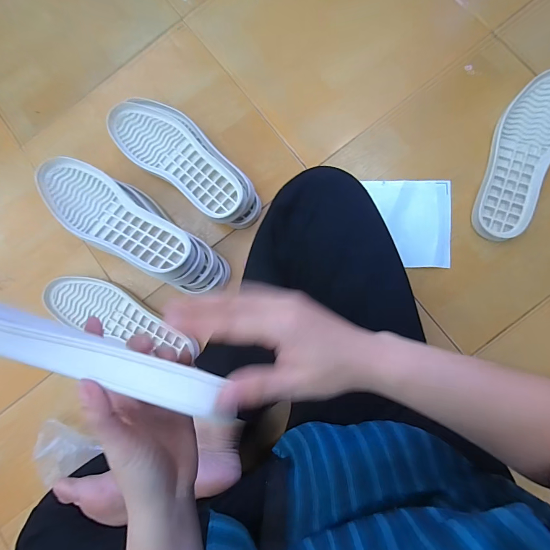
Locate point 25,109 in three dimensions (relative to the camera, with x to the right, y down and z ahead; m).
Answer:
(-0.485, -0.322, 0.644)

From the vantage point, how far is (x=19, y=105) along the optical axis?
0.65 meters

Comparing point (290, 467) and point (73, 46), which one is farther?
point (73, 46)

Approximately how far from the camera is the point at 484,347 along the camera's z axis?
516mm

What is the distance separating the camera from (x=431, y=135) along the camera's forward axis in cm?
56.8

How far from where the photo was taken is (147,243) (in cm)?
48.5

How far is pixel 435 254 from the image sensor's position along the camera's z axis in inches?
21.28

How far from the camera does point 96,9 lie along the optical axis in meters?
0.66

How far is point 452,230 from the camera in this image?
54.5 cm

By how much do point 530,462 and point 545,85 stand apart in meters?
0.59

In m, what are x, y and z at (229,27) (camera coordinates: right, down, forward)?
(-0.085, -0.463, 0.619)

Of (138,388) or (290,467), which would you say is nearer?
(138,388)

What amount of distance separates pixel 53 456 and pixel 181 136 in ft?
1.79

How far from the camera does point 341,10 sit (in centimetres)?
60.5

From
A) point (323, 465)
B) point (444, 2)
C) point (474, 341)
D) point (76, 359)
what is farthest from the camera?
point (444, 2)

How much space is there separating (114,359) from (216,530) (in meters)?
0.31

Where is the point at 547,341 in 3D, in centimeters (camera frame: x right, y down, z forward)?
(42.1, 10.3, 51.1)

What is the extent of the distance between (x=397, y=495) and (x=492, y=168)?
1.664ft

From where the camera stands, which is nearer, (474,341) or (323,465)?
(323,465)

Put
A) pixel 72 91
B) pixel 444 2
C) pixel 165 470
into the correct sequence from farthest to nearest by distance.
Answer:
pixel 72 91 > pixel 444 2 > pixel 165 470

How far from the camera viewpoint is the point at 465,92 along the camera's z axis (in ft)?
1.86

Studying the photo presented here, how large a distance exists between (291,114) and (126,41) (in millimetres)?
366

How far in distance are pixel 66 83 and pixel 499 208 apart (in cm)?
82.1
